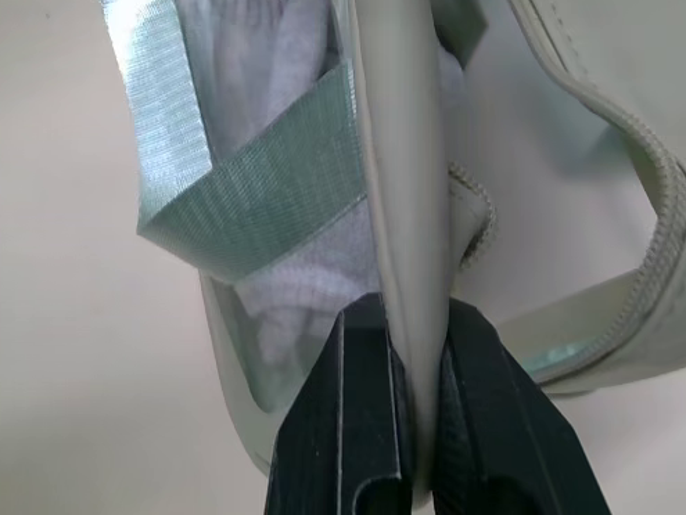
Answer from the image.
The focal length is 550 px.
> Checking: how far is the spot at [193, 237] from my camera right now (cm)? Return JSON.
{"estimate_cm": 12.5}
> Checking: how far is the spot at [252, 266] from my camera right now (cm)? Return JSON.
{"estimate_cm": 12.8}
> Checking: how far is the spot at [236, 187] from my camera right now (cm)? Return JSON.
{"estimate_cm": 11.3}
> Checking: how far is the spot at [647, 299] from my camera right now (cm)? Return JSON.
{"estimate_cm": 8.4}
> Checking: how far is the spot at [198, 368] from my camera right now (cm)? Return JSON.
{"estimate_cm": 20.4}
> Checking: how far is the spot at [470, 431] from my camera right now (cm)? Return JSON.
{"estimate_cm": 6.0}
